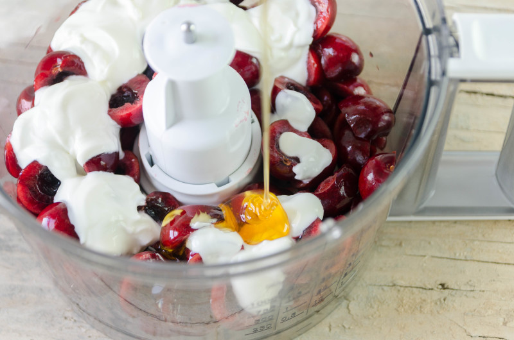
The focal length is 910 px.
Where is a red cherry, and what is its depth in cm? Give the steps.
Location: (183, 225)
Edge pixels: (160, 242), (211, 205)
Apparent size = √((211 − 160)² + (242 − 205)²) = 63 px
True size ≈ 2.4 cm
Depth = focal length × true size / apparent size = 910 × 2.4 / 63 = 34.7 cm
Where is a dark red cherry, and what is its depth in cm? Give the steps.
Location: (367, 116)
Edge pixels: (340, 102), (391, 128)
Apparent size = √((391 − 340)² + (128 − 102)²) = 57 px
True size ≈ 2.4 cm
Depth = focal length × true size / apparent size = 910 × 2.4 / 57 = 38.3 cm
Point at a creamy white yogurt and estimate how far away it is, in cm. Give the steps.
Location: (66, 127)
Edge pixels: (16, 156), (107, 102)
Apparent size = √((107 − 16)² + (156 − 102)²) = 106 px
True size ≈ 4.3 cm
Depth = focal length × true size / apparent size = 910 × 4.3 / 106 = 36.9 cm
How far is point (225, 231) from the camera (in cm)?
34.9
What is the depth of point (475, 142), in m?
0.439
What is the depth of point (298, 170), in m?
0.373
